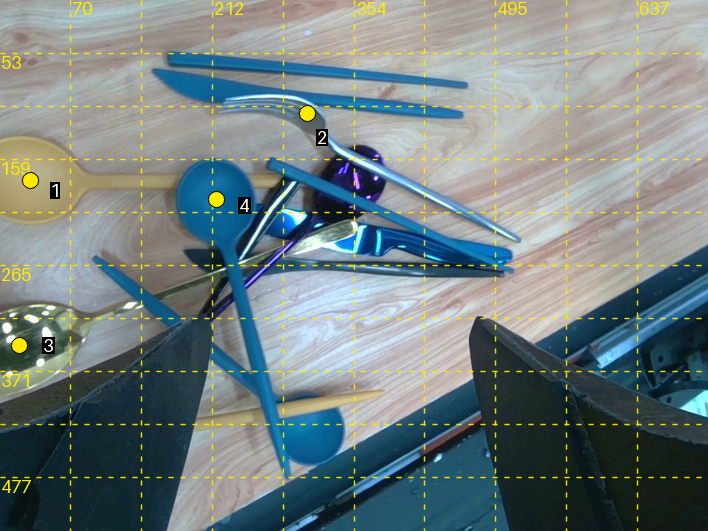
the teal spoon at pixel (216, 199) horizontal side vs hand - Left.
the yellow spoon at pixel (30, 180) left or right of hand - Left.
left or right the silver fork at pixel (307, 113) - Left.
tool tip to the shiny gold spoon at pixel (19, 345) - 6.4 inches.
